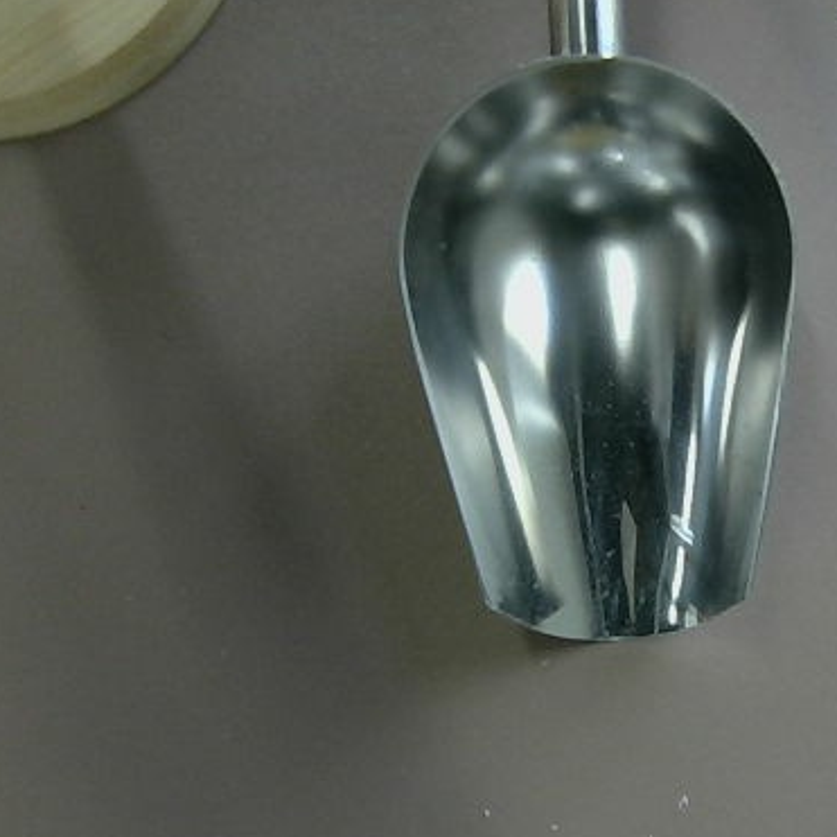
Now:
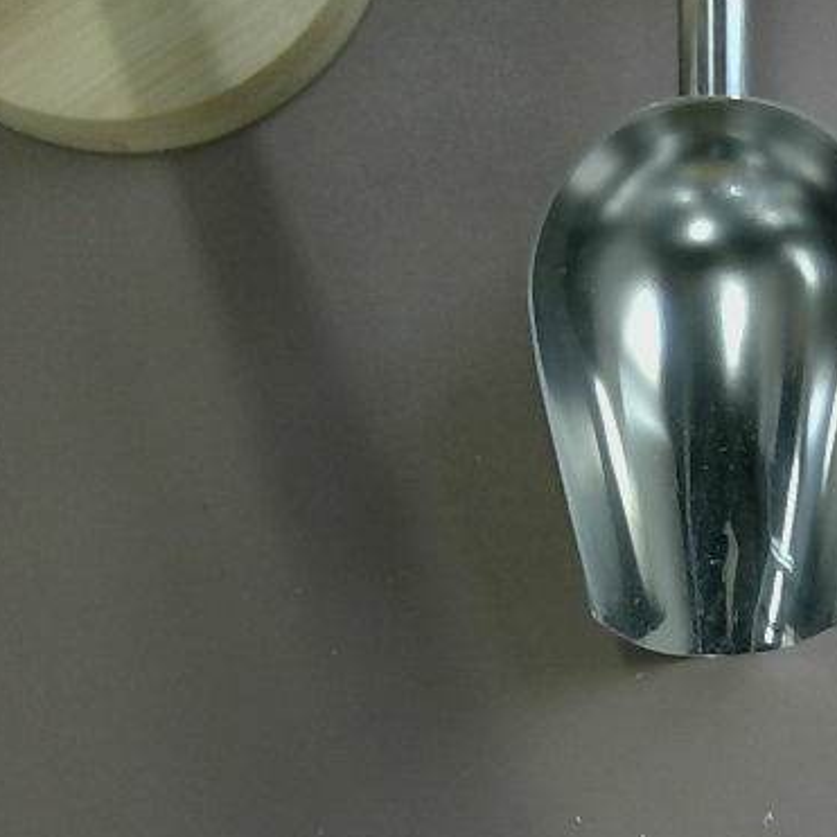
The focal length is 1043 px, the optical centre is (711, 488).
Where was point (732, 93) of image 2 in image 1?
[604, 52]
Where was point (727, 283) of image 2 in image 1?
[614, 252]
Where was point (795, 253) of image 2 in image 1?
[684, 218]
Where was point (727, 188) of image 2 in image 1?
[609, 153]
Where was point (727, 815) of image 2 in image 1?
[642, 801]
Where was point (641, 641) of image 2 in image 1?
[542, 627]
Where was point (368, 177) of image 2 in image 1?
[241, 156]
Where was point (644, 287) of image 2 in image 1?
[525, 260]
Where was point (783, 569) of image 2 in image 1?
[685, 546]
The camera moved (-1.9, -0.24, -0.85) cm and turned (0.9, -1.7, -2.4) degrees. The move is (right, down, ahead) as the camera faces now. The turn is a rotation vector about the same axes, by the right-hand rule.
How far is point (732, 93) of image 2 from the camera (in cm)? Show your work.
In image 1: (604, 52)
Lens distortion: small
Without the rotation = (604, 52) rotated by (-0.9, 1.7, 2.4) degrees = (654, 69)
Parallax in x = 654 - 732 = -78 px
Pixels from centre = 654 - 711 = -57 px
Depth = (focal length · move right - pixels from centre · move ahead) / parallax = (1043 · (-1.9) - (-57) · (-0.85)) / (-78) = (-1981.7 - 48.45) / (-78) = -2030.15 / (-78) = 26.0 cm
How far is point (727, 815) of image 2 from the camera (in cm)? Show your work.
In image 1: (642, 801)
Lens distortion: small
Without the rotation = (642, 801) rotated by (-0.9, 1.7, 2.4) degrees = (659, 816)
Parallax in x = 659 - 727 = -68 px
Pixels from centre = 659 - 711 = -52 px
Depth = (focal length · move right - pixels from centre · move ahead) / parallax = (1043 · (-1.9) - (-52) · (-0.85)) / (-68) = (-1981.7 - 44.2) / (-68) = -2025.9 / (-68) = 29.8 cm
